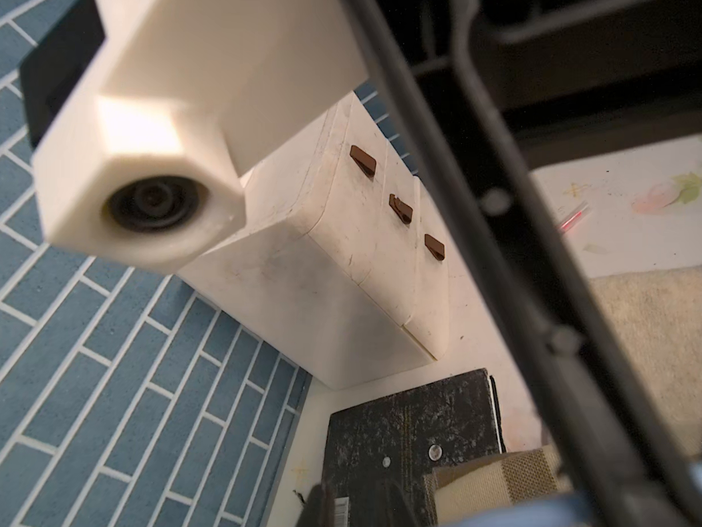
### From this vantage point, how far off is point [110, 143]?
The photo places point [110, 143] at a depth of 2.6 inches.

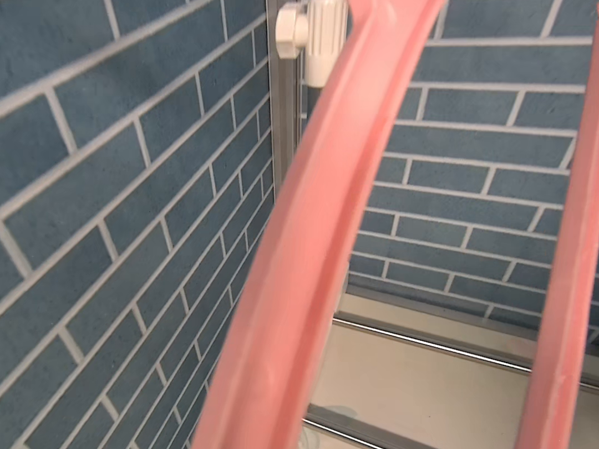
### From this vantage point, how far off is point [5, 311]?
The photo places point [5, 311] at a depth of 7.4 inches.

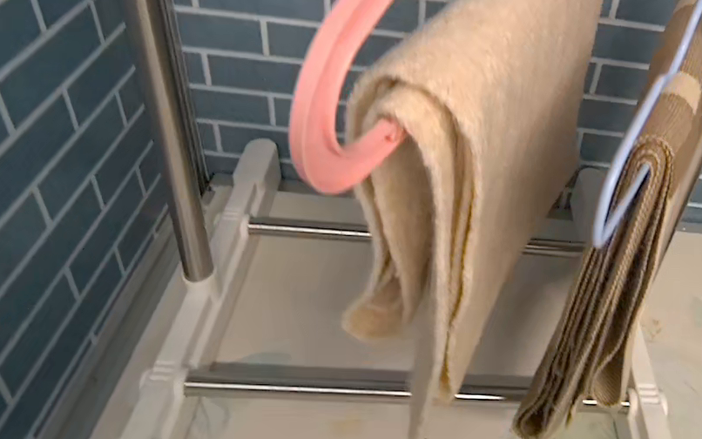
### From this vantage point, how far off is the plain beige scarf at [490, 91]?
The photo places the plain beige scarf at [490, 91] at a depth of 9.7 inches.

